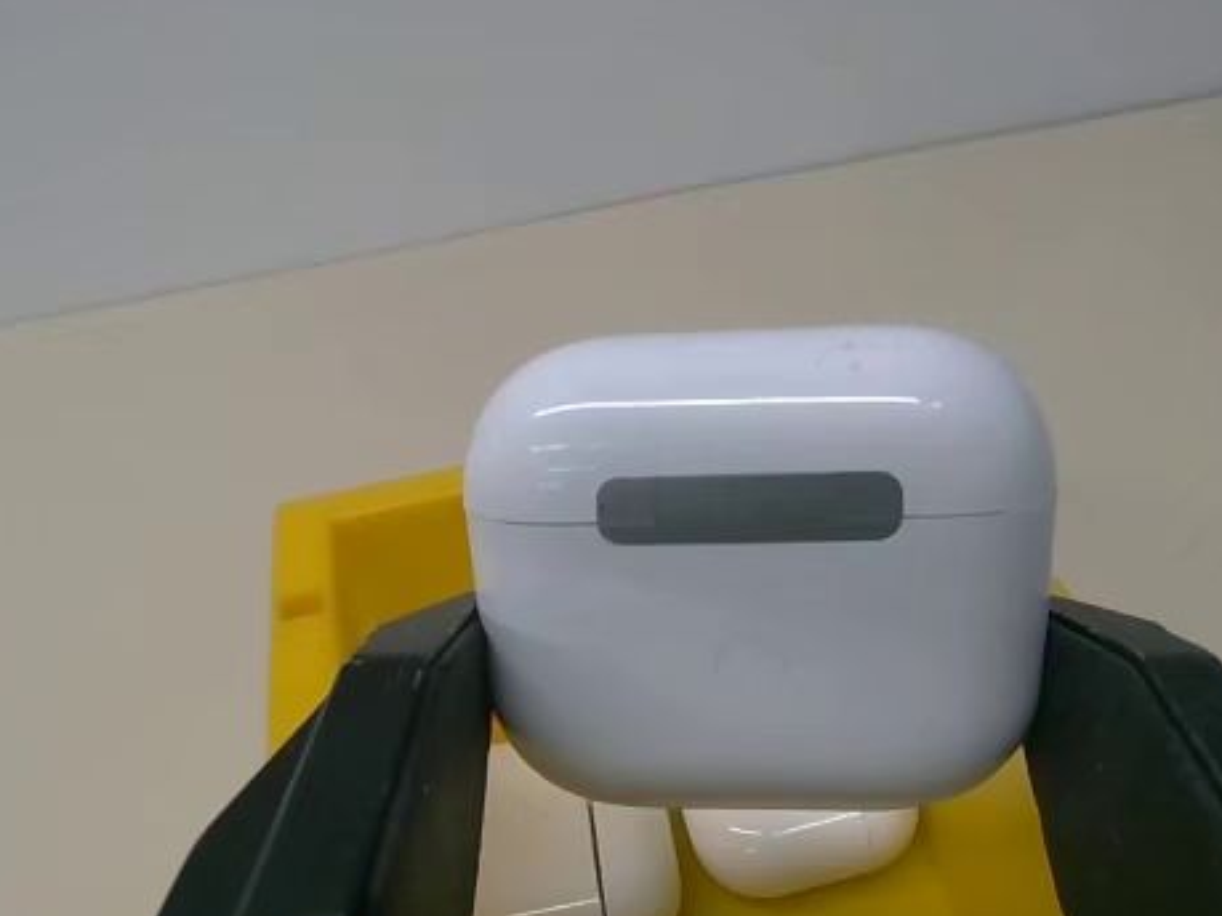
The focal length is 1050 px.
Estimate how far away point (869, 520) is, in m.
0.083
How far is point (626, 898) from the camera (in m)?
0.183
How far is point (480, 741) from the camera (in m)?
0.093
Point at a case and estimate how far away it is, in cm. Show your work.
Pixel: (765, 547)
Edge pixels: (475, 568), (1047, 568)
Apparent size = 1047 − 475 = 572 px
Physical size ≈ 4.7 cm
Distance from the camera = focal length × physical size ÷ apparent size = 1050 × 4.7 ÷ 572 = 8.6 cm
